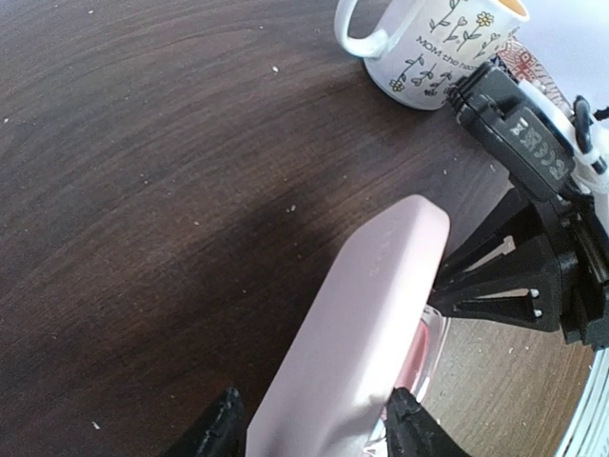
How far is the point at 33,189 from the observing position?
0.136m

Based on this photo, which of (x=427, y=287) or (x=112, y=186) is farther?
(x=112, y=186)

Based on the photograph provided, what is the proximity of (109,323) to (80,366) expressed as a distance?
0.028 metres

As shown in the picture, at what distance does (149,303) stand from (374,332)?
0.114 m

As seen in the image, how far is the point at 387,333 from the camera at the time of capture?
0.287 feet

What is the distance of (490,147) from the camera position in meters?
0.091

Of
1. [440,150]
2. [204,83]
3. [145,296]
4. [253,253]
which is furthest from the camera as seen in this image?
[440,150]

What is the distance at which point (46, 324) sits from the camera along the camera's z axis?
121 millimetres

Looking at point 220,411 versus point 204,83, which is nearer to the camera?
point 220,411

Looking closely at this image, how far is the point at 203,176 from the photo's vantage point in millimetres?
172

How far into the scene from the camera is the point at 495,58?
0.797 feet

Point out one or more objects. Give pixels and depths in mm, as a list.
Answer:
- raised pink lid (362, 324): 92 mm
- mug (438, 43): 177 mm

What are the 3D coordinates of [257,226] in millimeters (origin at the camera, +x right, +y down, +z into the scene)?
(-30, -7, 174)

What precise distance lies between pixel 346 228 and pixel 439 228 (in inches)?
3.57

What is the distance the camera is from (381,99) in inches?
9.35

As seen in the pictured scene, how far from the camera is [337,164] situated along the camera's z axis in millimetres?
203

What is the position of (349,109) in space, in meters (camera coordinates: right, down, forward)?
(0.027, -0.095, 0.222)

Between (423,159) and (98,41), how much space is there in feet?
0.890
